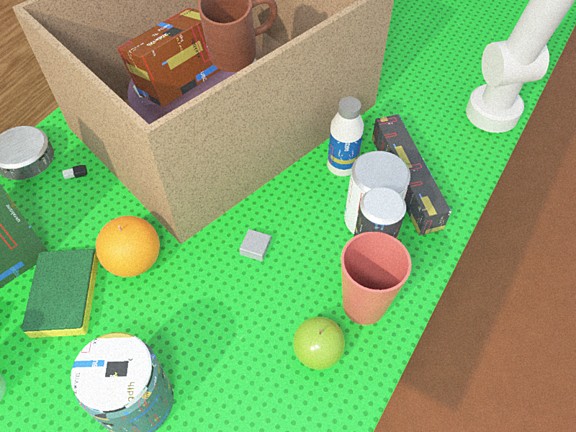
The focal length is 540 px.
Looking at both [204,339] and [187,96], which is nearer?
[204,339]

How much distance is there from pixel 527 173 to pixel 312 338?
1.44 m

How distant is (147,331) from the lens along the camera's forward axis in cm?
67.0

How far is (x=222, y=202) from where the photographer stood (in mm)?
752

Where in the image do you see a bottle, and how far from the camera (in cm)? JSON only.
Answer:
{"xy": [345, 137], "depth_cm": 74.3}

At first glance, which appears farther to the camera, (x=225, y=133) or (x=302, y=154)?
(x=302, y=154)

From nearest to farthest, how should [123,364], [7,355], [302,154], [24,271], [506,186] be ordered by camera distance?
[123,364], [7,355], [24,271], [302,154], [506,186]

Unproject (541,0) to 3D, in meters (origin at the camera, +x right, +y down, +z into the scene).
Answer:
(0.317, -0.270, 0.674)

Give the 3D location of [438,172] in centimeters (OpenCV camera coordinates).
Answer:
(22.9, -6.6, 81.6)

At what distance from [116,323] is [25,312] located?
0.354 feet

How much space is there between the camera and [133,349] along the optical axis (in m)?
0.54

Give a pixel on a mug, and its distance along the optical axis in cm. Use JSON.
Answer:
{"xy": [234, 36], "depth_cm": 66.1}

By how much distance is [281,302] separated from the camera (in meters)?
0.69

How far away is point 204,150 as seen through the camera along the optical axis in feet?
2.13

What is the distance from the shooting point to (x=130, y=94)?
79.8cm

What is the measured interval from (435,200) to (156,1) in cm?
51.4

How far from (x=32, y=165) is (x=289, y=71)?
40.9cm

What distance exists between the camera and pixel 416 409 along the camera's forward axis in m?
1.36

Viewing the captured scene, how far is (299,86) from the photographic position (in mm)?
706
